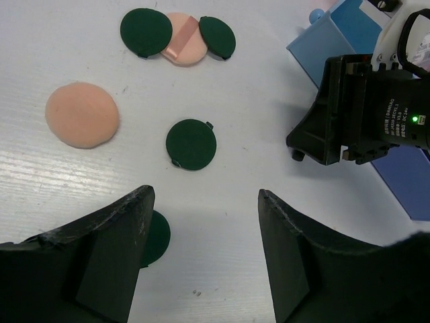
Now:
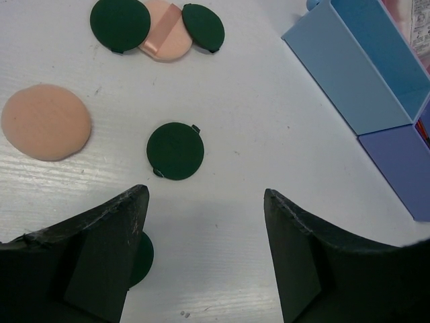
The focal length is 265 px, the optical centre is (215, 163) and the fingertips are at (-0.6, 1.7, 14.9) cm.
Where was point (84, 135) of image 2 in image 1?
[113, 127]
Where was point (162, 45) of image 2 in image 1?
[181, 51]
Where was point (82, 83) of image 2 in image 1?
[112, 82]
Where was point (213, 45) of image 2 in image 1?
[225, 52]
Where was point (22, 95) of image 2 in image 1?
[63, 91]
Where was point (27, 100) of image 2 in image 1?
[67, 95]
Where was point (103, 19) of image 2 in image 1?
[131, 28]
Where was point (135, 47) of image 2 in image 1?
[158, 53]
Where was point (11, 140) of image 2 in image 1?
[52, 128]
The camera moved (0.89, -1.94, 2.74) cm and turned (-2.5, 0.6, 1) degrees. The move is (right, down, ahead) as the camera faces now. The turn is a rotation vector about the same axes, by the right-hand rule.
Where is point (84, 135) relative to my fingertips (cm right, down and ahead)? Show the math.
In image 1: (113, 127)
Lens distortion: small
Without the rotation = (113, 127) rotated by (2.5, -0.6, -1) degrees = (108, 117)
Shift in x = 108 - 84 = 24 px
Pixels from centre = 108 - 215 = -107 px
Depth = (focal length · move right - pixels from centre · move ahead) / shift = (265 · 0.89 - (-107) · 2.74) / 24 = (235.85 - (-293.18)) / 24 = 529.03 / 24 = 22.0 cm
Right of the camera = (x - centre x) · depth / focal length = (84 - 215) · 22.0 / 265 = -10.9 cm
Down from the camera = (y - centre y) · depth / focal length = (135 - 163) · 22.0 / 265 = -2.3 cm
Offset = (right, down, depth) - fingertips = (-10.9, -2.3, 22.0) - (-0.6, 1.7, 14.9) = (-10.3, -4.0, 7.1) cm
Would closing now pinch that exact spot? no
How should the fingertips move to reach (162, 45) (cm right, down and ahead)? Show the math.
In image 1: (181, 51)
Lens distortion: small, but the point shifts too little to triangulate reliably
Depth ≈ 24.4 cm
Right of the camera = (x - centre x) · depth / focal length = (162 - 215) · 24.4 / 265 = -4.9 cm
Down from the camera = (y - centre y) · depth / focal length = (45 - 163) · 24.4 / 265 = -10.9 cm
Offset = (right, down, depth) - fingertips = (-4.9, -10.9, 24.4) - (-0.6, 1.7, 14.9) = (-4.3, -12.6, 9.5) cm
Would closing now pinch that exact spot? no
